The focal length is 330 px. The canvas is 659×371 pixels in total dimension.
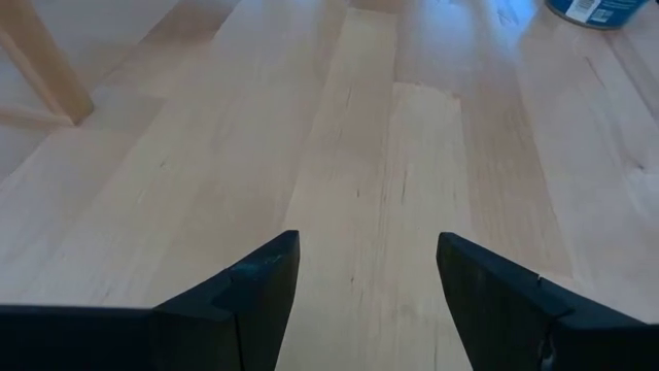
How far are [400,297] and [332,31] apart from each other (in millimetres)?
216

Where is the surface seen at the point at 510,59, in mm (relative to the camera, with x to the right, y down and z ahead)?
(143, -104, 265)

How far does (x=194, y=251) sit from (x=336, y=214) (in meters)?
0.07

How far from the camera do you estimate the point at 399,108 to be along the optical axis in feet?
0.71

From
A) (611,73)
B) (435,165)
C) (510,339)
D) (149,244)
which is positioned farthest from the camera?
(611,73)

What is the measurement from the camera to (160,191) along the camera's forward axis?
165 millimetres

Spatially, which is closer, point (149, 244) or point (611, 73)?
point (149, 244)

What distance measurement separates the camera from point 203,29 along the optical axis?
0.25 metres

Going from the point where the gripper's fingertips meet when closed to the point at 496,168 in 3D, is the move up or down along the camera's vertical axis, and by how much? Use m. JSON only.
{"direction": "up", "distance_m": 0.031}

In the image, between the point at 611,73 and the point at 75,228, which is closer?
the point at 75,228

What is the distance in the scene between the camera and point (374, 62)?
0.810ft

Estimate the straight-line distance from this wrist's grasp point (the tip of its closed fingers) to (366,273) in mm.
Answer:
43

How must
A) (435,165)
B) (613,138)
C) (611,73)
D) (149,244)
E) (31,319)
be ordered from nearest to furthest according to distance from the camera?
(31,319) < (149,244) < (435,165) < (613,138) < (611,73)

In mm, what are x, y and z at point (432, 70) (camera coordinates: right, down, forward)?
(75, -88, 247)

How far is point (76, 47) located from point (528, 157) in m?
0.31

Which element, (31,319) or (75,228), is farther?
(75,228)

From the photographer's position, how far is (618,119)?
231 mm

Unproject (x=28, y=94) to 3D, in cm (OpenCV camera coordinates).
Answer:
(-18.0, -5.6, 19.6)

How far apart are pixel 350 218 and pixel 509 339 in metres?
0.10

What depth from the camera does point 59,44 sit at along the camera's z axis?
9.00 inches

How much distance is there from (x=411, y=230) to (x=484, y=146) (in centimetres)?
8.1

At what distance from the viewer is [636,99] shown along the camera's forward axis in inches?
9.72

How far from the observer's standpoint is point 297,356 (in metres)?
0.13

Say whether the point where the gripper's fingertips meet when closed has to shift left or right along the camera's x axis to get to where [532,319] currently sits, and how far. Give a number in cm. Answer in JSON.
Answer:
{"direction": "right", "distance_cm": 2.7}

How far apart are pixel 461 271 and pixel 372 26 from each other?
24.7 cm

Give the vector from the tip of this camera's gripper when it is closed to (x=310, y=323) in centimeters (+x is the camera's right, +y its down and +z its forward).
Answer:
(-1.9, 3.5, 2.5)

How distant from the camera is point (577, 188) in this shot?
189mm
